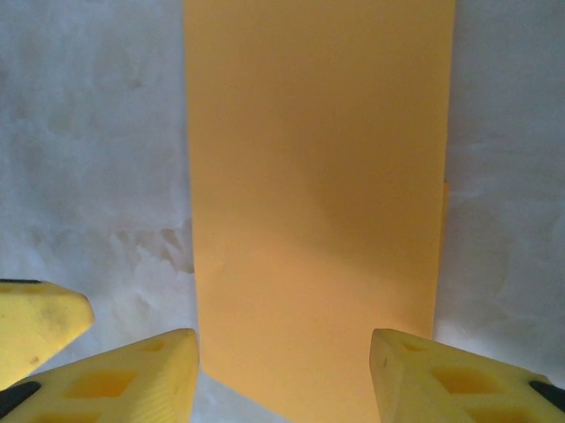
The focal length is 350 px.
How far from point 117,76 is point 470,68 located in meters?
0.146

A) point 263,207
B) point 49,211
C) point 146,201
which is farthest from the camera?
point 49,211

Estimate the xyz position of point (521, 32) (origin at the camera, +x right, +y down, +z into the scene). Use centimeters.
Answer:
(5.7, -4.4, 8.2)

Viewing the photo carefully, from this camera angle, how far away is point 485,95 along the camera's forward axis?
0.288ft

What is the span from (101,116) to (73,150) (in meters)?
0.033

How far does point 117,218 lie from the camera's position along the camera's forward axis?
17.9 centimetres

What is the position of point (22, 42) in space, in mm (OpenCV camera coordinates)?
(-148, -98, 196)

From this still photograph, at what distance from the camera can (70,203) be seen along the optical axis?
20.1 cm

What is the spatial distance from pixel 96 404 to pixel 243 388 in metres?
0.106

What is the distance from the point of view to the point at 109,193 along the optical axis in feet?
0.589

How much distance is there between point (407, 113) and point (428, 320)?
2.45 inches

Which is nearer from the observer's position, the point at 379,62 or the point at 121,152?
the point at 379,62

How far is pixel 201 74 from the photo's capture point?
133 millimetres

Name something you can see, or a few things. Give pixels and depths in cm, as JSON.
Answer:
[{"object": "paper", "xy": [318, 176], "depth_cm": 11.6}]

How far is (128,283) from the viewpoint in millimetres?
185

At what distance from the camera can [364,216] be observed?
11.0 cm

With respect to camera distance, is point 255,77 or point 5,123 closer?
point 255,77

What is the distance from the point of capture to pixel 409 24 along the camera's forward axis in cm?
9.4
